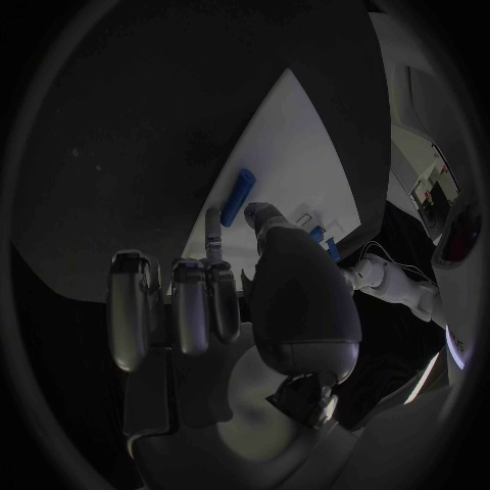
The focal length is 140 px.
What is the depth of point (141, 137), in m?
0.070
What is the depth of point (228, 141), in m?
0.093
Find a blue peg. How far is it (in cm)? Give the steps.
Location: (240, 196)
Opposite edges: (223, 226), (249, 172)
Apparent span = sqrt((249 - 223)**2 + (226 - 172)**2) = 60 px
Actual span ~ 5.2 cm
Depth = focal length * actual span / apparent span = 140 * 5.2 / 60 = 12.1 cm
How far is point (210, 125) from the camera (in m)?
0.081
